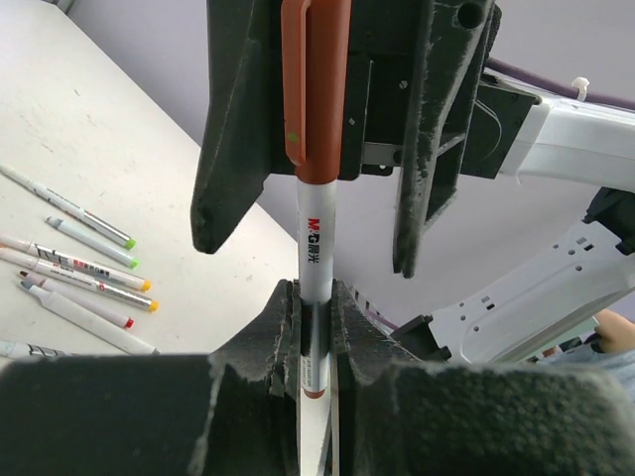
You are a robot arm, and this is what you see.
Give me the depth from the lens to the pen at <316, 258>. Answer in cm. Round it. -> Approx. 10 cm.
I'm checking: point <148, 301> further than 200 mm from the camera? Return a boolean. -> True
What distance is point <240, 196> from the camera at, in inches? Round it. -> Approx. 5 in.
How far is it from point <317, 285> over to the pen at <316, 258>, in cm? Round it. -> Approx. 1 cm.
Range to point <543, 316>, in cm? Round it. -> Approx. 37 cm.
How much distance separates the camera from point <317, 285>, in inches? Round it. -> Approx. 4 in.
